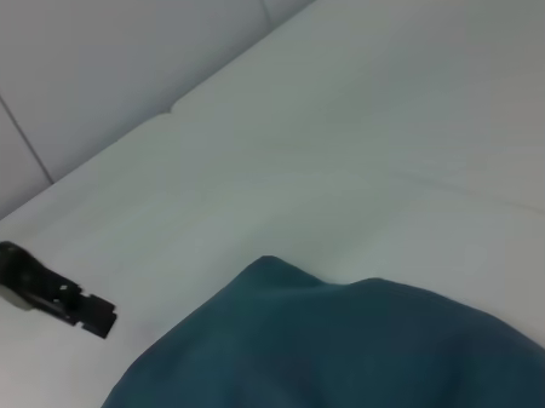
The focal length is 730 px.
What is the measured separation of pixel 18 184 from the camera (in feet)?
2.837

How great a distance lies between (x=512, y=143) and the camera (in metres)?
0.610

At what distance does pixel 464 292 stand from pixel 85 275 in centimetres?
36.2

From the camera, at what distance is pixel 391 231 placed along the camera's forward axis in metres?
0.580

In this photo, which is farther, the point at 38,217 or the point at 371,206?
the point at 38,217

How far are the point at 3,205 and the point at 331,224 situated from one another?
0.440 m

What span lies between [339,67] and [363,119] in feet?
0.463

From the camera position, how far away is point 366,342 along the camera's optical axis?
0.465m

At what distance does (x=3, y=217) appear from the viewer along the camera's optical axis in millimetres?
863

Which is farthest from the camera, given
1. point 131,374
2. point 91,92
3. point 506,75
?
point 91,92

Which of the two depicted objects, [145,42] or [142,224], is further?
[145,42]

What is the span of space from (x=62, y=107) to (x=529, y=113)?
529 mm

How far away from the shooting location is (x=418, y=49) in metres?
0.817

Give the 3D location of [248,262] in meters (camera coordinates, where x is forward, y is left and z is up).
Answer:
(0.620, 0.020, -0.049)

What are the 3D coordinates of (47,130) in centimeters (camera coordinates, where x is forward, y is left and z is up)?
(87.0, 27.0, 8.9)

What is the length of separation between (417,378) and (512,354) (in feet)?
0.178

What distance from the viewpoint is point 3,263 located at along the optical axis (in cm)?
45.1

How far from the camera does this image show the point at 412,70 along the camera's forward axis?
30.88 inches

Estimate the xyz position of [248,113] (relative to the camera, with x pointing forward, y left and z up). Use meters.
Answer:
(0.846, 0.027, 0.106)

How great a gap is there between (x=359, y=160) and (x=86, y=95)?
1.249ft

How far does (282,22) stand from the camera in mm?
1051

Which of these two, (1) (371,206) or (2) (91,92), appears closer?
(1) (371,206)

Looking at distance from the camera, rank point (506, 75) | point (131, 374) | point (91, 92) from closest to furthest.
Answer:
point (131, 374) < point (506, 75) < point (91, 92)
